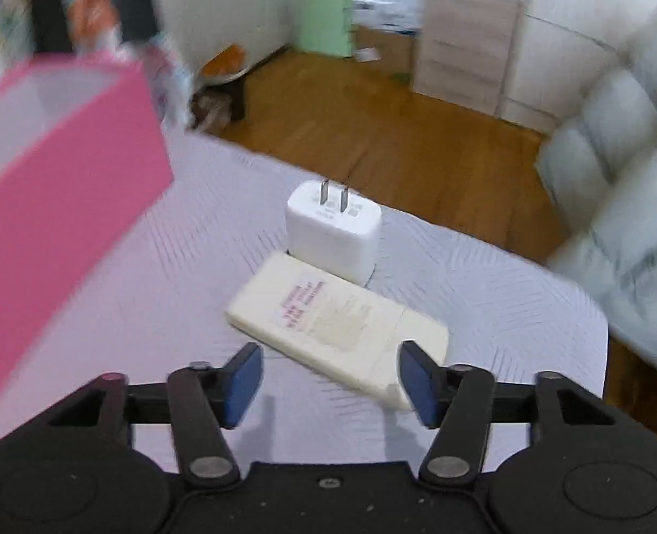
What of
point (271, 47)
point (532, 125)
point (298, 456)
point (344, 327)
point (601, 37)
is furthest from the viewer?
point (271, 47)

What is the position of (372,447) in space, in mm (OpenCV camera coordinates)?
(23, 94, 193)

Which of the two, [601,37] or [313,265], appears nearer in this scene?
[313,265]

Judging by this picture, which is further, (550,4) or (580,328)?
(550,4)

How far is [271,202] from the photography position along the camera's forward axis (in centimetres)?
30.4

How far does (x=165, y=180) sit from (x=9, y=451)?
0.289 metres

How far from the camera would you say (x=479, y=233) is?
1.293 metres

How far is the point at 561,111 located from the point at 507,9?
0.534 metres

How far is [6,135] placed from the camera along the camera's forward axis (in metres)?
0.303

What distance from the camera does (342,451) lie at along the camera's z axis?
192 millimetres

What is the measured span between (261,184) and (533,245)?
121.2 cm

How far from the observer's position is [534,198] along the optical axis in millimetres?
1411

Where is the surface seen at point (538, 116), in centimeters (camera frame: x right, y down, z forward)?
(100.2, -71.3, 163.3)

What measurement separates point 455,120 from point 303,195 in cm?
172.8

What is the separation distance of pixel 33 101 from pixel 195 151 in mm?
209

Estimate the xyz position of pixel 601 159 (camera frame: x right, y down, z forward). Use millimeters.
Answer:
(556, -217, 659)

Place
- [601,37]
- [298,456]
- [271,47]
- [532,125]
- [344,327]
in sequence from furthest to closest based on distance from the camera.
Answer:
1. [271,47]
2. [532,125]
3. [601,37]
4. [344,327]
5. [298,456]

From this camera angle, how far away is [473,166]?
151.5 cm

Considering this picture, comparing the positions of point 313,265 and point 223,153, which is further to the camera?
point 223,153

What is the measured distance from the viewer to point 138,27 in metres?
0.727

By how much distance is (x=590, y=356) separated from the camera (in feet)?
0.733

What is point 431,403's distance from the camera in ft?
0.310

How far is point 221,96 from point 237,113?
0.126 metres
